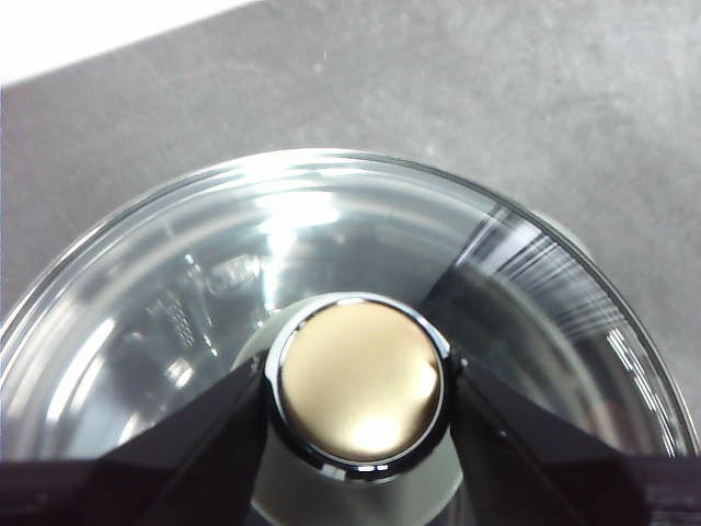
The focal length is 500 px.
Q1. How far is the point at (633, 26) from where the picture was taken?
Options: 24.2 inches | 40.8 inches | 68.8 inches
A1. 24.2 inches

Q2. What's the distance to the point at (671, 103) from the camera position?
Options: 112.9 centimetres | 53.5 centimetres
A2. 53.5 centimetres

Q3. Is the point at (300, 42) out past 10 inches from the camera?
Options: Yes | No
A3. Yes

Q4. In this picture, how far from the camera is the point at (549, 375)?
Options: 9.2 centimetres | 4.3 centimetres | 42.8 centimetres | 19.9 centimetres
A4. 19.9 centimetres

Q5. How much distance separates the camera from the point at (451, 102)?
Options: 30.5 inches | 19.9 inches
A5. 19.9 inches

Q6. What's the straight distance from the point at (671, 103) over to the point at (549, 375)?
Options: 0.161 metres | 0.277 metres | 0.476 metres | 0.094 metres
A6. 0.476 metres

